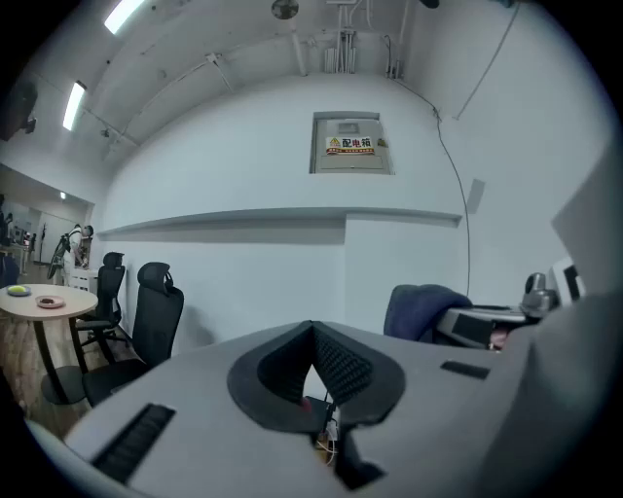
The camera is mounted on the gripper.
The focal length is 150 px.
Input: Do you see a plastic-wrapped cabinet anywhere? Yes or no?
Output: No
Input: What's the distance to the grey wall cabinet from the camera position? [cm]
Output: Approx. 76.2 cm
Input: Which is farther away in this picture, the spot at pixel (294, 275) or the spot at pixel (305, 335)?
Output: The spot at pixel (294, 275)
